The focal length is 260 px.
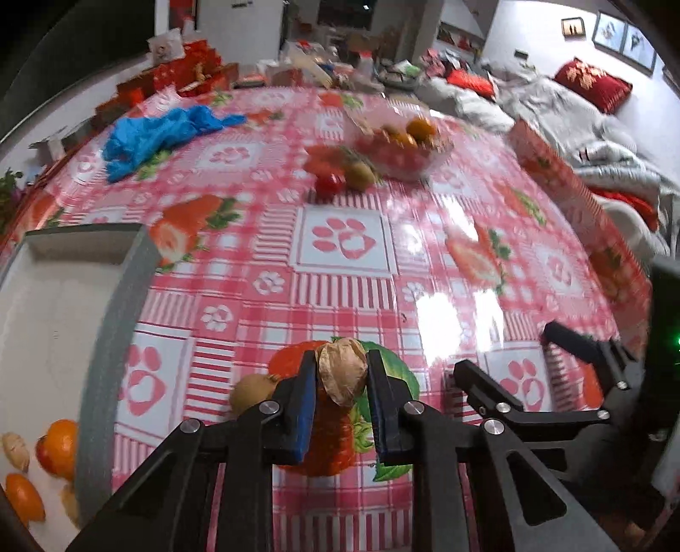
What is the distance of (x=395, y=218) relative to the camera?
219 mm

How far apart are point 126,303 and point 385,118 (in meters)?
0.331

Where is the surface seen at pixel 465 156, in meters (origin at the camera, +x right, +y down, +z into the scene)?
(0.193, -0.211, 0.340)

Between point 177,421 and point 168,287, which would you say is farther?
point 168,287

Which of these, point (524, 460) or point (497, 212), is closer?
point (524, 460)

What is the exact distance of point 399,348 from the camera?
15.3 centimetres

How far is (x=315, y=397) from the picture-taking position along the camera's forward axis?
3.82 inches

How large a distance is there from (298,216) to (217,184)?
0.309 feet

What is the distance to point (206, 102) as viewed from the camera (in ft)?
1.177

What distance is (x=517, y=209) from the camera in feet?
0.918

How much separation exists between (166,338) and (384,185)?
231 millimetres

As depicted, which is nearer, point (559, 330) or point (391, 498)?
point (391, 498)

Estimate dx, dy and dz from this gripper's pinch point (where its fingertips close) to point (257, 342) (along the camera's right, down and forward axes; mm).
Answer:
(-48, -5, 11)

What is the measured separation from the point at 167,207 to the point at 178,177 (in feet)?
0.168

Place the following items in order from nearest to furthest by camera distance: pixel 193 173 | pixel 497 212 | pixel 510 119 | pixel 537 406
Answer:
1. pixel 537 406
2. pixel 193 173
3. pixel 497 212
4. pixel 510 119

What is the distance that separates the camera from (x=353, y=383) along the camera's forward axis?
0.104 meters

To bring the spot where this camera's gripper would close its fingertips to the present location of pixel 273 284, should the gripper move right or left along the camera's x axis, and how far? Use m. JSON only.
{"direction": "left", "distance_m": 0.044}

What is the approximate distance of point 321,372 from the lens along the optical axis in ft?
0.346

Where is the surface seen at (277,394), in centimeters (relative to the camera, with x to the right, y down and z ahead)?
(-2.4, 3.8, 8.8)

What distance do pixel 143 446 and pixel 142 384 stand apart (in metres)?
0.037

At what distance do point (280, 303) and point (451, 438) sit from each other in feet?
0.407

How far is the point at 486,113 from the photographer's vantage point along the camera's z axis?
44.14 inches

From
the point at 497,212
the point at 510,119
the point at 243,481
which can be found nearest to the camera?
the point at 243,481

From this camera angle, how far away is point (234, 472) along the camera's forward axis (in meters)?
0.049

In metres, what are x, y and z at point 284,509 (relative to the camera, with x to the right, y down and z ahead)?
(-0.029, 0.108, 0.094)

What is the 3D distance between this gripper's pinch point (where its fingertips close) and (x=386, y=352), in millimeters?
33

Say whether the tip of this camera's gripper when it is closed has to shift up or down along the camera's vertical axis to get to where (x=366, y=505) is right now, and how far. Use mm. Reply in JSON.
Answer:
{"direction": "down", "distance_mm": 74}
